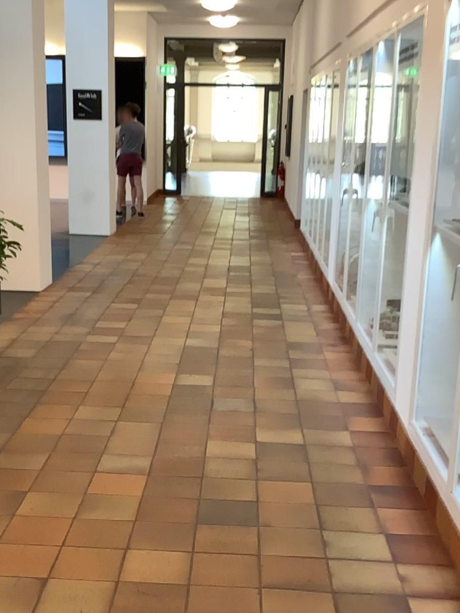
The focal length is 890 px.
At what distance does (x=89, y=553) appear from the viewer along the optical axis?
3294 mm

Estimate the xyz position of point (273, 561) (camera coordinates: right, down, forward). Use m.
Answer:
(0.16, 0.95, 3.29)

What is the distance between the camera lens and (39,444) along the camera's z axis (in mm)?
4319

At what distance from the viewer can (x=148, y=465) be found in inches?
163

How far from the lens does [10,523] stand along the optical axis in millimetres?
3504

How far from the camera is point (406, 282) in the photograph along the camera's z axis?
4654 millimetres

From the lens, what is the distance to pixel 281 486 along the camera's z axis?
3.98 meters

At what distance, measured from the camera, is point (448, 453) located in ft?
12.0

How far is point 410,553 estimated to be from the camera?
133 inches

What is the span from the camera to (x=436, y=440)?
3.86 meters
